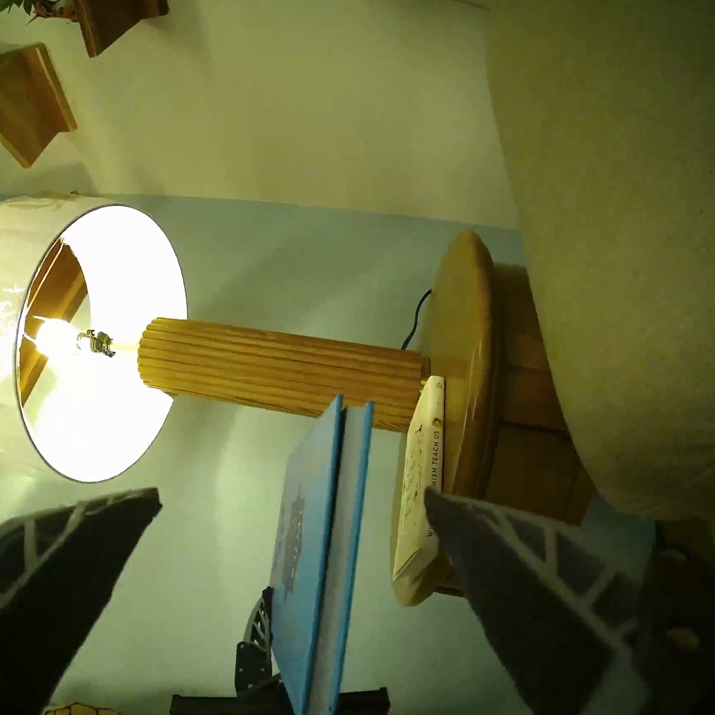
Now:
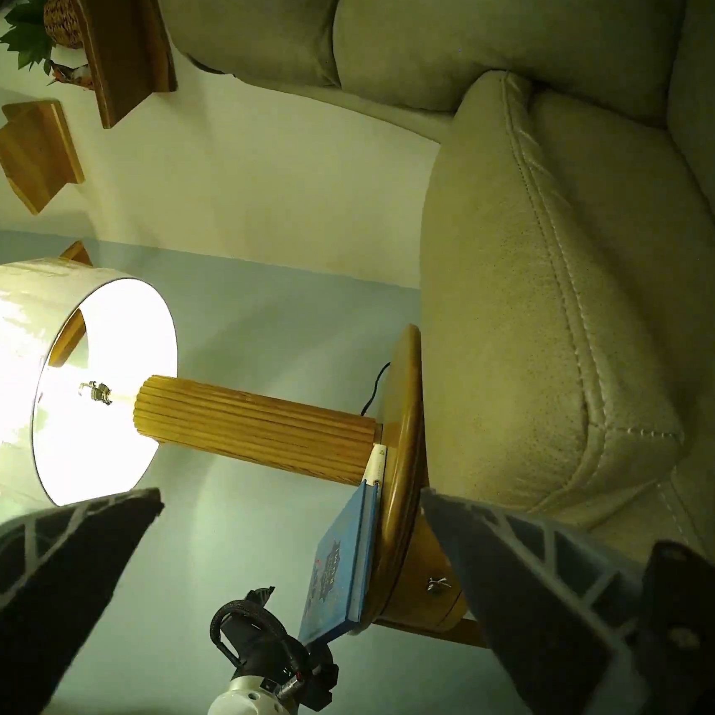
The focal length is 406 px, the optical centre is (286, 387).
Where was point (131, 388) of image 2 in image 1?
[134, 336]
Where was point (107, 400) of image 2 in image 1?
[109, 351]
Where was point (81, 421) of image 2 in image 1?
[90, 380]
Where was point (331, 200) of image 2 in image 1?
[348, 121]
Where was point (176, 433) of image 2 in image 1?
[188, 382]
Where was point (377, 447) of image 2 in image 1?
[433, 380]
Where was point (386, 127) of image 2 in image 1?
[406, 33]
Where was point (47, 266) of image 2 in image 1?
[29, 201]
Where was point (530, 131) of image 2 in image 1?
out of view
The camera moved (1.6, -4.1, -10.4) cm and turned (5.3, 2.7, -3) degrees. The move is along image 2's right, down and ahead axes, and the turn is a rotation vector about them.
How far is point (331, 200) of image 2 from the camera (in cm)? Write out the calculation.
In image 1: (348, 121)
Lens distortion: too large to triangulate
Depth by eye: about 120.5 cm
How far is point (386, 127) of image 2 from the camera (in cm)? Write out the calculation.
In image 1: (406, 33)
Lens distortion: too large to triangulate
Depth by eye: about 97.4 cm
